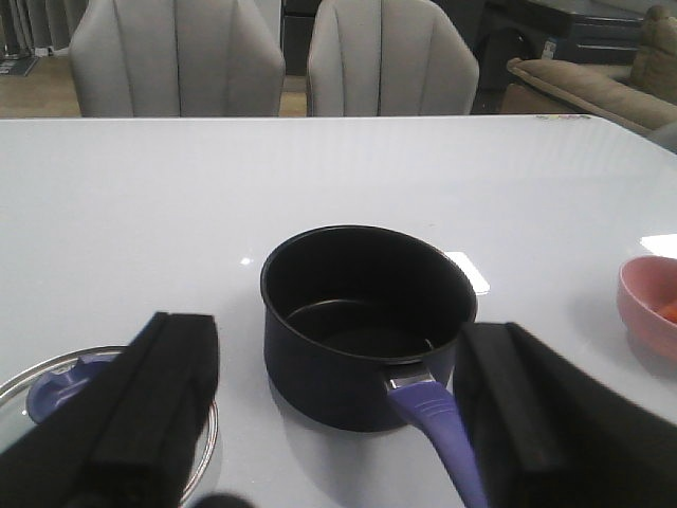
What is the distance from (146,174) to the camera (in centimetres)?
71.2

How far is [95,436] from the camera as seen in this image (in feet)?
0.238

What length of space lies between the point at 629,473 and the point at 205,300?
1.537 ft

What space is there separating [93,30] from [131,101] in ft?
0.576

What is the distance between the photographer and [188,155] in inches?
30.59

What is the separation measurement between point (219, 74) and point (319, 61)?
256 mm

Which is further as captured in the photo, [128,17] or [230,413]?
[128,17]

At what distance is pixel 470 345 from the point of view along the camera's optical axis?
0.101m

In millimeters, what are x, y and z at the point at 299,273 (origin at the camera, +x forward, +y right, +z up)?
(471, -36, -39)

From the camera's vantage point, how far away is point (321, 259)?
478 millimetres

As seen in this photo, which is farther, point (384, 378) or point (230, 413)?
point (230, 413)

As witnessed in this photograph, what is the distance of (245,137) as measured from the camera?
0.856m

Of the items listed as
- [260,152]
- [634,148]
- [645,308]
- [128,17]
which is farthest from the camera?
[128,17]

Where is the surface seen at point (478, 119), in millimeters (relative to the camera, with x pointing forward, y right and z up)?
(1048, 280, 225)

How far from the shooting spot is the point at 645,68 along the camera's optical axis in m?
1.727

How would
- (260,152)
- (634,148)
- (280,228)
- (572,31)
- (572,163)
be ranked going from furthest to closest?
1. (572,31)
2. (634,148)
3. (572,163)
4. (260,152)
5. (280,228)

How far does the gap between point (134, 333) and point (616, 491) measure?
1.474ft

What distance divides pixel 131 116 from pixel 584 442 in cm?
134.4

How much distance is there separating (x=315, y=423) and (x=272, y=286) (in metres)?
0.113

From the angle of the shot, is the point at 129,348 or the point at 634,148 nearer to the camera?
the point at 129,348

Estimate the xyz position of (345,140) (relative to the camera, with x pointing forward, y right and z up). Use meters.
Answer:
(0.888, 0.010, 0.155)

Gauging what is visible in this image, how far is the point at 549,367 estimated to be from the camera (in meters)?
0.088

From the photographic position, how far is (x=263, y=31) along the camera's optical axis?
4.150 feet
